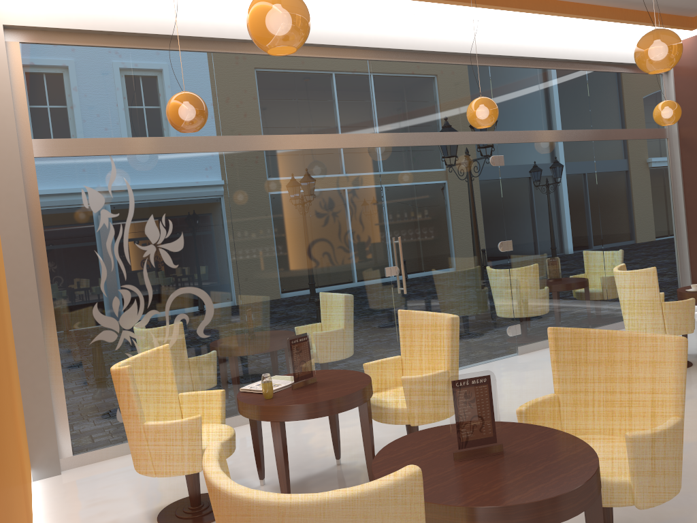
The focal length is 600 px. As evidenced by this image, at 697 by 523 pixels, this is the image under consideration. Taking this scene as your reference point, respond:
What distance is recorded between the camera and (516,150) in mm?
7179

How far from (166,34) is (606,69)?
5695mm

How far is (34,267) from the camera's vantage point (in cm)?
467

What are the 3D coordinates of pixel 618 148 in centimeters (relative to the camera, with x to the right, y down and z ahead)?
(359, -150, 804)

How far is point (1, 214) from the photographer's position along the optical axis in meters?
4.58

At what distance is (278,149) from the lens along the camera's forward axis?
5732mm

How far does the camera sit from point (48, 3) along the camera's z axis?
4750 mm

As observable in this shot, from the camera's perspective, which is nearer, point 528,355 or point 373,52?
point 373,52

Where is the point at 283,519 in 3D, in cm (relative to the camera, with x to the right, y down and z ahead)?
(-16, 63, 148)

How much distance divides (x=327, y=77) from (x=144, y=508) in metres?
4.17

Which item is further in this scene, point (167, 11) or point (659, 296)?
point (659, 296)

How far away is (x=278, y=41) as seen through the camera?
8.96 feet

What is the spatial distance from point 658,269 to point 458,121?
12.7ft

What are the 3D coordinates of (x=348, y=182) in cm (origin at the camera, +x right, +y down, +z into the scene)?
(0, -80, 609)

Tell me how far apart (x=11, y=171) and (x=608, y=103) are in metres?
7.01

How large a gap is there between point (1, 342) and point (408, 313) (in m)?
2.70

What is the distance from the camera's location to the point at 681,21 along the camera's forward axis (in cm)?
787

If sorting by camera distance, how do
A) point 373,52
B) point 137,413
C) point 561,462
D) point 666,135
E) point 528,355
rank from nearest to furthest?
1. point 561,462
2. point 137,413
3. point 373,52
4. point 528,355
5. point 666,135

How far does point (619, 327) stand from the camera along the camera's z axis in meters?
7.98

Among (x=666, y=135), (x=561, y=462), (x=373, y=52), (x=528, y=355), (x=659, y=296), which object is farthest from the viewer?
(x=666, y=135)

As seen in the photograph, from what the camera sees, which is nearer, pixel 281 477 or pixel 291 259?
pixel 281 477

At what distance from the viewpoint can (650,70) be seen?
412 cm

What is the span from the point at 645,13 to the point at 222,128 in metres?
5.59
